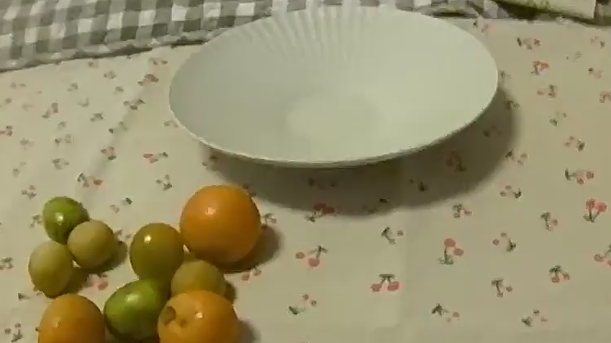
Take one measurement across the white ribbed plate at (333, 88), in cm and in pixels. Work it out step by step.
Real size ≈ 21.1 cm
Opposite edges: (168, 92), (498, 82)
Size in pixels = √((498 − 168)² + (92 − 82)²) = 330 px
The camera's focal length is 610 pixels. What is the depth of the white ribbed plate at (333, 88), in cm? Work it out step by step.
Depth = focal length × real size / size in pixels = 610 × 21.1 / 330 = 39.0 cm
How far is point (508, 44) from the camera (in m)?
0.438
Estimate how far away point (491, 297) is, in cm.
28.0
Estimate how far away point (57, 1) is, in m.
0.538
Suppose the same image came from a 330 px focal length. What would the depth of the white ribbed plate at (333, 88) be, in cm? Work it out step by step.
Depth = focal length × real size / size in pixels = 330 × 21.1 / 330 = 21.1 cm
